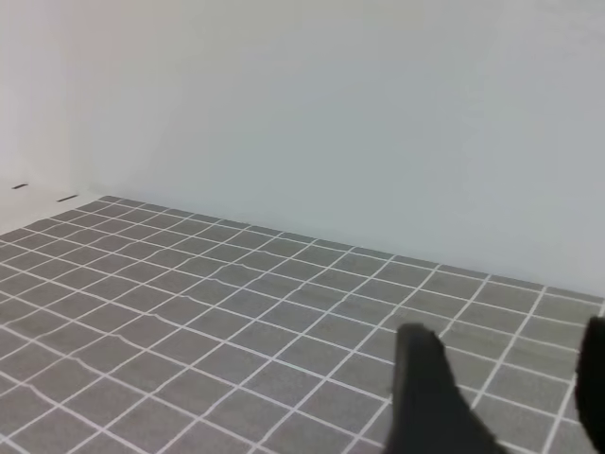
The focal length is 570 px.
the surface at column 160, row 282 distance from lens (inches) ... 22
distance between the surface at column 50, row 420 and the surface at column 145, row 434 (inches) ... 3
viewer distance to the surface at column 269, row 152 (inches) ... 25
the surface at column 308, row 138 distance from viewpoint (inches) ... 24
